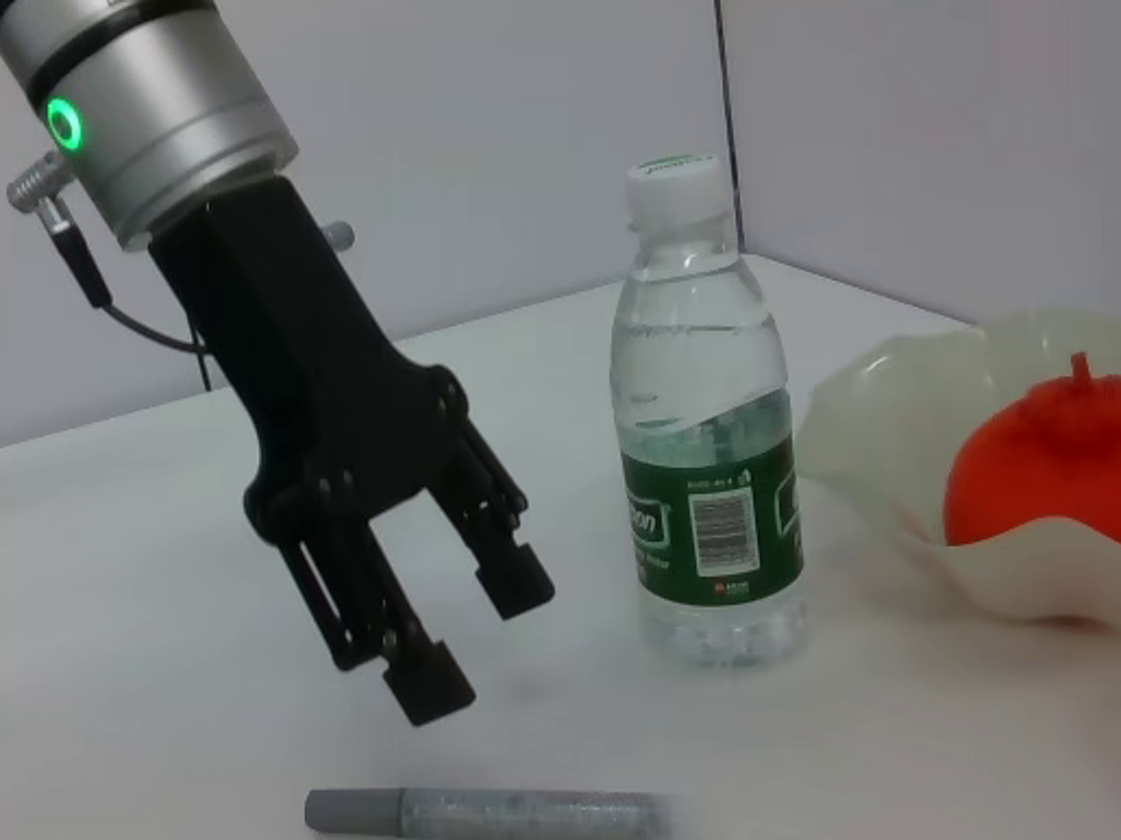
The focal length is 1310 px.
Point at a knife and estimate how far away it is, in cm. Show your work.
Pixel: (486, 817)
Endpoints: (303, 811), (669, 822)
Size in the image = √((669 - 303)² + (822 - 811)²) = 366 px
Real size ≈ 11.4 cm
Depth = focal length · real size / size in the image = 1310 · 11.4 / 366 = 40.8 cm
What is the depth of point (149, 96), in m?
0.343
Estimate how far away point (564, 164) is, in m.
0.912
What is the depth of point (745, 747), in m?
0.427
